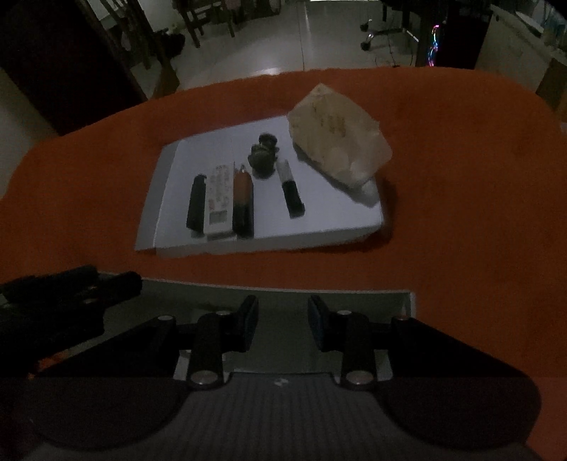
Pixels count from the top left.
Q1. Could you estimate how far the white remote at [219, 198] is from the camera in millimeters?
A1. 376

Q2. Could you estimate how far the white board at [319, 212] is from the camera in millimeters?
A2. 348

Q3. Could you estimate how far the point at [379, 262] is from the camera in millimeters?
A3. 327

Q4. Could you estimate how far the small dark figurine at [264, 152] is from the camera in millimeters?
A4. 381

